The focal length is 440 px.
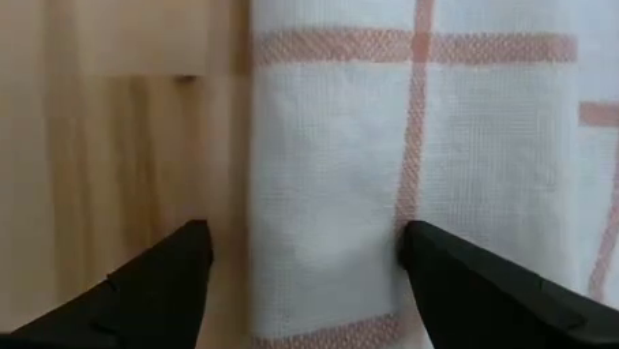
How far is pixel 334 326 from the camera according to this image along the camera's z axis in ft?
0.351

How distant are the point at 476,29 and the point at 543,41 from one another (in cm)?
1.9

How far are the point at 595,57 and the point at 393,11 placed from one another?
2.57 inches

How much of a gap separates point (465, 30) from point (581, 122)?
0.152 ft

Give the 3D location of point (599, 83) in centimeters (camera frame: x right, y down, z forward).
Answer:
(8.2, -2.6, 13.1)

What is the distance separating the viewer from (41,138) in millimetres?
92

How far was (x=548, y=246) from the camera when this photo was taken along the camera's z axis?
0.399 feet

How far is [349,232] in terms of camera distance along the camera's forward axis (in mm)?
106

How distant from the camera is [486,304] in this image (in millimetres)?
77

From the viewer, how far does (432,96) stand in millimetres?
112

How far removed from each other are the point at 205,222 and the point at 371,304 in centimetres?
4.5

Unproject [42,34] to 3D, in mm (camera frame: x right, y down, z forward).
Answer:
(-58, -30, 90)

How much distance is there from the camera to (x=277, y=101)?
98 millimetres

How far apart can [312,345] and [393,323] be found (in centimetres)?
2.2

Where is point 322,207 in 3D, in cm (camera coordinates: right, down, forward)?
(0.3, 0.8, 10.3)

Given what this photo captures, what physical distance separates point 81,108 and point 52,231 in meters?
0.029

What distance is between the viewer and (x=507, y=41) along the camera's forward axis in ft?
0.382

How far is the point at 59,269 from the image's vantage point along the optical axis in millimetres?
96
